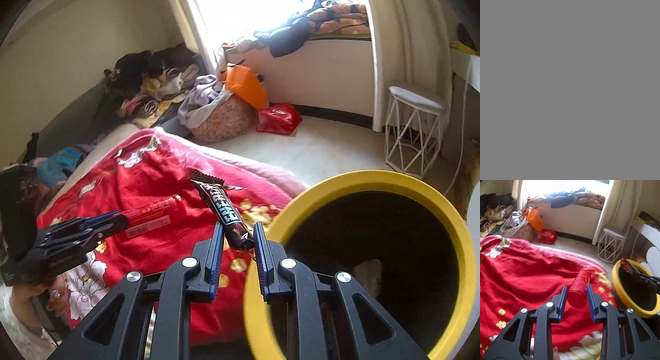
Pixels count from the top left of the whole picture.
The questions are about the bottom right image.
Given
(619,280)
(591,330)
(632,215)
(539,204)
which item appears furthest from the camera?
(539,204)

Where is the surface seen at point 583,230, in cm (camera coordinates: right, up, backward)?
(22.4, 68.4, -134.2)

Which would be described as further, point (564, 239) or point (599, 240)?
point (564, 239)

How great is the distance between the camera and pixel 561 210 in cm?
117.8

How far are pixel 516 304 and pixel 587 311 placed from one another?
16.0cm

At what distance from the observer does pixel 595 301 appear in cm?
7.9

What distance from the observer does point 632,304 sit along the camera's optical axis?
169 millimetres

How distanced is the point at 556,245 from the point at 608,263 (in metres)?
0.86

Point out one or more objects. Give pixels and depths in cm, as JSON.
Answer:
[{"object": "red blanket", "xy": [513, 277], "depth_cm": 19.8}, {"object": "red plastic bottle", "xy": [580, 288], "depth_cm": 10.7}, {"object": "yellow bin", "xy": [624, 297], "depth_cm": 19.1}]

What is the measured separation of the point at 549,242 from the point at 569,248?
0.33m

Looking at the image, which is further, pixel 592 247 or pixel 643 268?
pixel 592 247

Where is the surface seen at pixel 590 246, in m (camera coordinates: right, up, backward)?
(0.345, 0.402, -1.410)

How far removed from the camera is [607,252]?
1306 millimetres

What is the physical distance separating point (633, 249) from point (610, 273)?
25.07 inches

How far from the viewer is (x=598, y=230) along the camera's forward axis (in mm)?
1039

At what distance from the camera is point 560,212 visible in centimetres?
119.8

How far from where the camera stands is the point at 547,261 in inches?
10.42

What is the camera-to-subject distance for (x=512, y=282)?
7.15 inches
